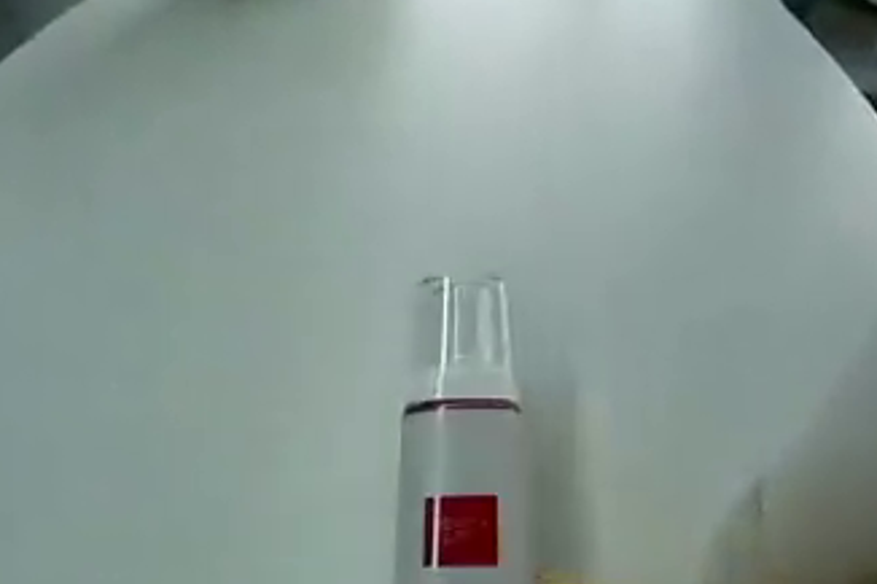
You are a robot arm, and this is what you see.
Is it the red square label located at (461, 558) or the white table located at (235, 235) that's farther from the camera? the white table
